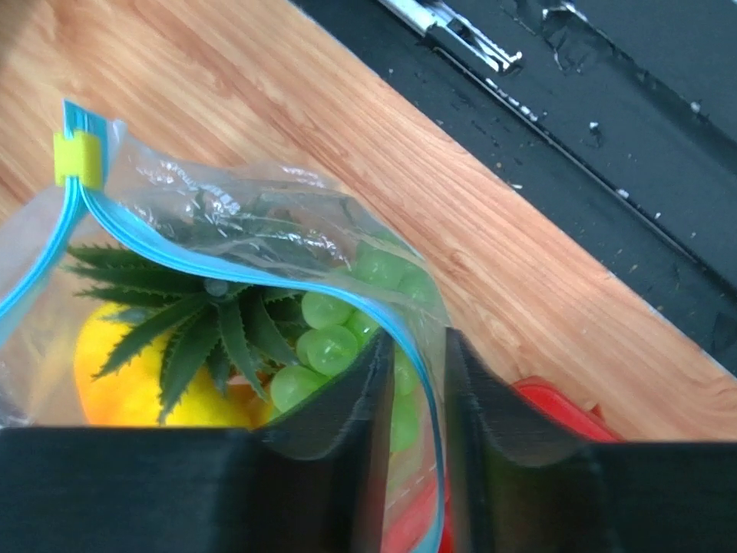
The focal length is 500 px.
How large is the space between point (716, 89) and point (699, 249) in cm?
9.2

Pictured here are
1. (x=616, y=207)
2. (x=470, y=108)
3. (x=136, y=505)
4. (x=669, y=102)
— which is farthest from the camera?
(x=470, y=108)

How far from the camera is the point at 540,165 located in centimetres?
31.2

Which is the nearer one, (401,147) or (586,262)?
(586,262)

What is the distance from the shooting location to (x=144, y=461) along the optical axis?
0.03 meters

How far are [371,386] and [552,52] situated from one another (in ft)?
0.89

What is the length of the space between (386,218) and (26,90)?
30.9 centimetres

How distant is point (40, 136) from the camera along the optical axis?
422 millimetres

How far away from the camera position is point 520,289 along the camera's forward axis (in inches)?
12.47

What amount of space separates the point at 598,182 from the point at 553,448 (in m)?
0.28

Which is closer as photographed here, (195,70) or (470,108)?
(470,108)

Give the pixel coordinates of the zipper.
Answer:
(260,276)

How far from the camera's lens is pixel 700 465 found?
30 mm

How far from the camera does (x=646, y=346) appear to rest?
0.971ft

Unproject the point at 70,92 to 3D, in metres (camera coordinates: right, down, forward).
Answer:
(-0.227, -0.141, 0.407)

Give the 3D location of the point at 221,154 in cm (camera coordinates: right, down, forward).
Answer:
(-10.5, -8.8, 37.3)

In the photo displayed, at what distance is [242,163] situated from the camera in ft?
1.21

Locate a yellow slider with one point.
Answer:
(78, 158)

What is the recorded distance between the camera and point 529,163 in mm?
315
